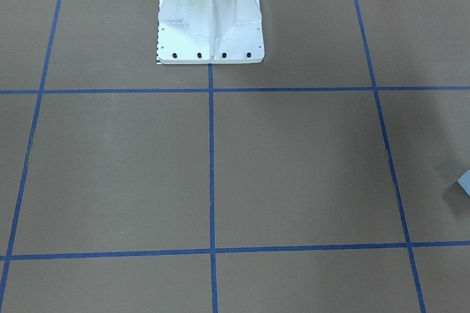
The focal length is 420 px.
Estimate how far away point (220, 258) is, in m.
0.826
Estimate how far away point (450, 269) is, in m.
0.841
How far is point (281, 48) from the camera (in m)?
1.061
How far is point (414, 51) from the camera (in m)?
1.074
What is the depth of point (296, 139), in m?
0.948
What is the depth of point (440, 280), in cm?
82.8
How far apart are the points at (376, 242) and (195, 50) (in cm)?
61.8
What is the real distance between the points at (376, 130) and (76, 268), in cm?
71.8
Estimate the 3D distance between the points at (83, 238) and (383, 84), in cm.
77.9
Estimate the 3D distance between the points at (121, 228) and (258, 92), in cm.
45.5
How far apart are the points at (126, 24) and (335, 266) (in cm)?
79.0
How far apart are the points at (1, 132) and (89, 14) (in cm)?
38.5
